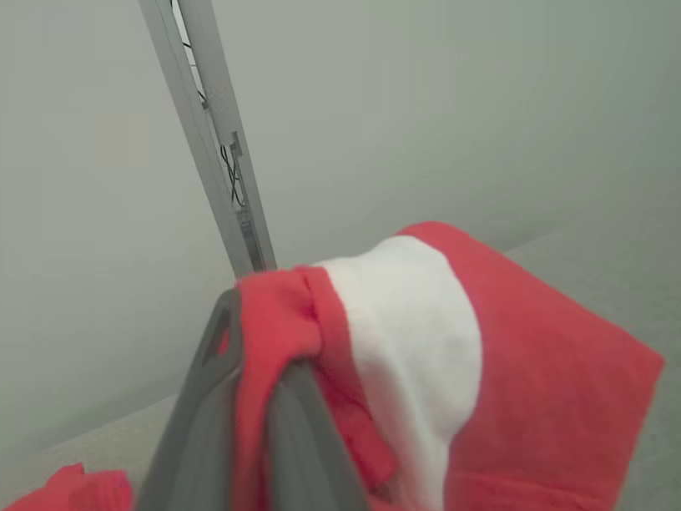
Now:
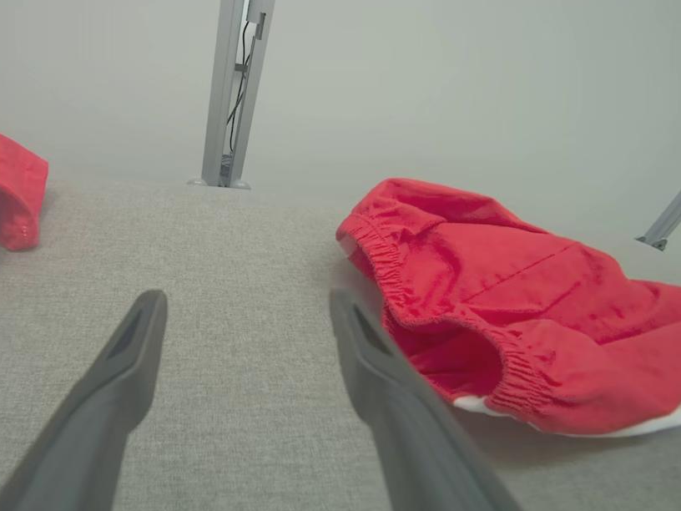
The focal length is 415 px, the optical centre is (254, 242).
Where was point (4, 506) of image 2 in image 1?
on the gripper
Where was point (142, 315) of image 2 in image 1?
moved
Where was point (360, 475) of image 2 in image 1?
out of view
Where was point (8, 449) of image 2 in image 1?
out of view
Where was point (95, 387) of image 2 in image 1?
on the gripper
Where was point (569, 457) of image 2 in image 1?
out of view
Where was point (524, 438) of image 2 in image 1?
out of view
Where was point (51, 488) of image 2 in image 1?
on the gripper
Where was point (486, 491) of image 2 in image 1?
on the gripper
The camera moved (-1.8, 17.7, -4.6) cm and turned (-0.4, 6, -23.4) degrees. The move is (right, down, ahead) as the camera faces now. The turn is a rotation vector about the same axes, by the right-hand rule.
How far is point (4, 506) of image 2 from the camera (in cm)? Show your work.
In image 1: it moves with the camera, so can't triangulate
Depth by eye: about 5.4 cm
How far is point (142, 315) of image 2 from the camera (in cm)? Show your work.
In image 1: it moved, so can't triangulate
Depth by eye: about 9.2 cm
